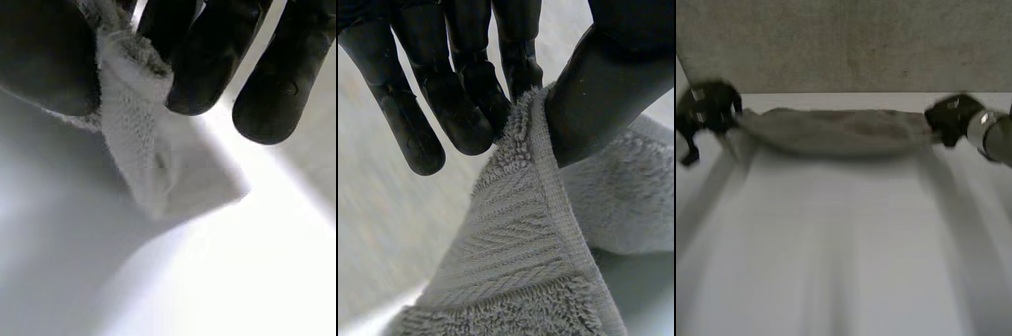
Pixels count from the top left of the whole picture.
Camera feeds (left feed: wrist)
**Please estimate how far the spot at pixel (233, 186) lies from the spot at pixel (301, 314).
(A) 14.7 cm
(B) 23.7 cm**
A

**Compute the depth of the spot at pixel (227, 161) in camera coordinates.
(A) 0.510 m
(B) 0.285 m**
A

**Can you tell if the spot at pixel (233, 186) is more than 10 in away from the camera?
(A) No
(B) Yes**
B

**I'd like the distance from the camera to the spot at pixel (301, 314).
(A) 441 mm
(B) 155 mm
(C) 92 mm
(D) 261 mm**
A

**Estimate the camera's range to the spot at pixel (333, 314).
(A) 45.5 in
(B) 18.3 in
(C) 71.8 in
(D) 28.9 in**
B

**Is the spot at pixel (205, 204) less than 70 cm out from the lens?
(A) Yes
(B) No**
A

